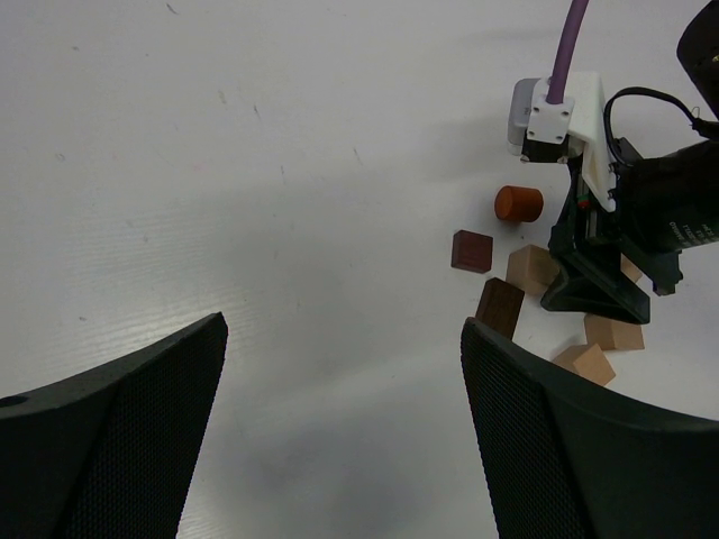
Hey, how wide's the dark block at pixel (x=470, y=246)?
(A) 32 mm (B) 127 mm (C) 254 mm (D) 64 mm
A

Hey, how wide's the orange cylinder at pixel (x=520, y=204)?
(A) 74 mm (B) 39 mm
B

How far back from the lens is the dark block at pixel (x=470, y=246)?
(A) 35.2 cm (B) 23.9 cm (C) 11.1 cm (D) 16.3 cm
A

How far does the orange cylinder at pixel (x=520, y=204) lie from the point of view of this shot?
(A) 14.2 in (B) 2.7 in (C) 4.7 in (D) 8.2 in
A

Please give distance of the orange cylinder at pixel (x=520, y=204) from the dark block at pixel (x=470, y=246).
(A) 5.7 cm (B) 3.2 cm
A

